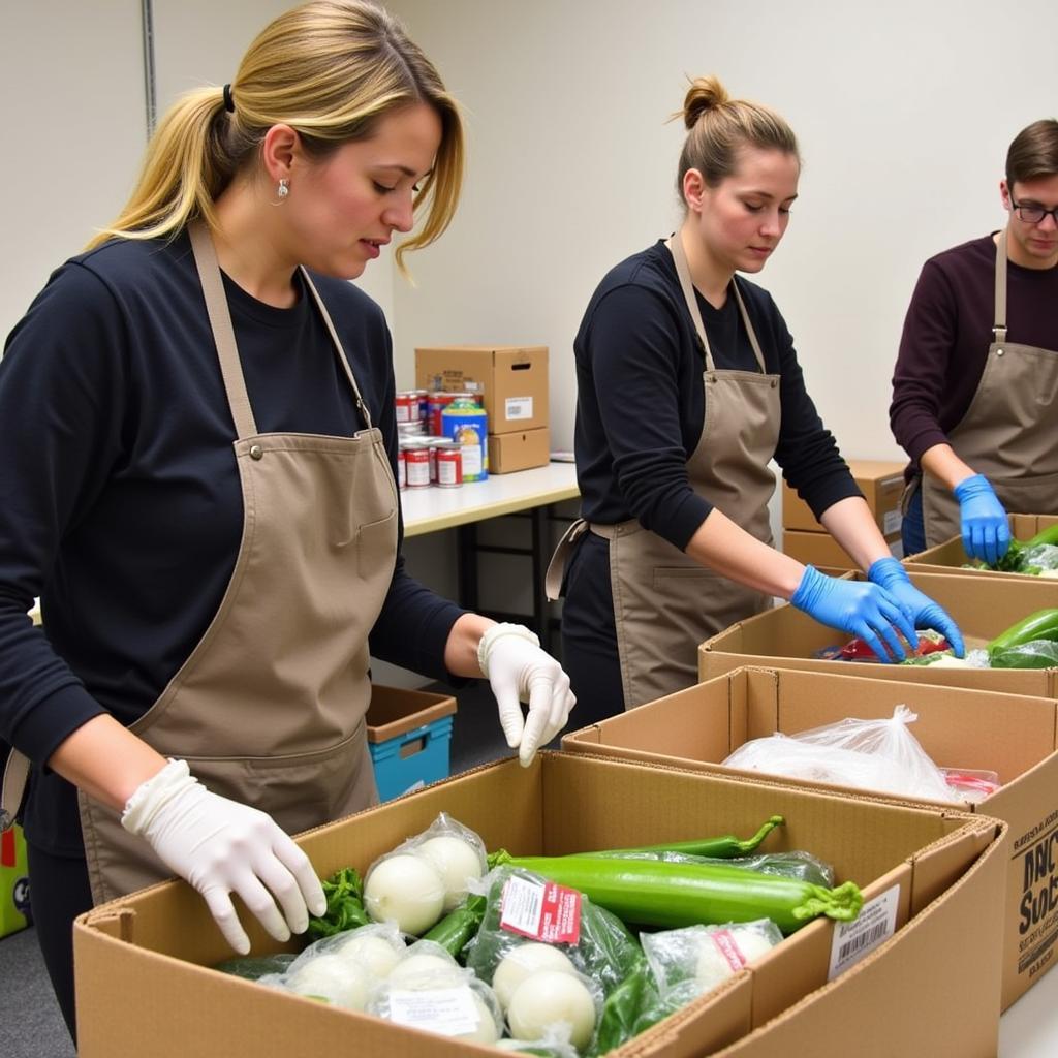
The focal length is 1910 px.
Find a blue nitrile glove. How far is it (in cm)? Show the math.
Location: (856, 611)
Edge pixels: (801, 582), (916, 642)
Apparent span = sqrt((916 - 801)**2 + (642 - 582)**2) = 130 px
Actual span ~ 18.2 cm
Depth = focal length * actual span / apparent span = 1910 * 18.2 / 130 = 267.4 cm
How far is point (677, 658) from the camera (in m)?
2.933
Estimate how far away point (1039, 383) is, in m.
3.523
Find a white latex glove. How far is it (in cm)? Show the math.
Location: (225, 853)
Edge pixels: (138, 786), (308, 920)
Apparent span = sqrt((308 - 138)**2 + (920 - 786)**2) = 216 px
Actual span ~ 20.3 cm
Depth = focal length * actual span / apparent span = 1910 * 20.3 / 216 = 179.5 cm
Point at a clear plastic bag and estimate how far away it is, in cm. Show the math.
Location: (851, 757)
Edge pixels: (727, 757), (938, 768)
Apparent span = sqrt((938 - 727)**2 + (768 - 757)**2) = 211 px
Actual span ~ 25.0 cm
Depth = focal length * actual span / apparent span = 1910 * 25.0 / 211 = 226.3 cm
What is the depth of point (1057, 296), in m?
3.534
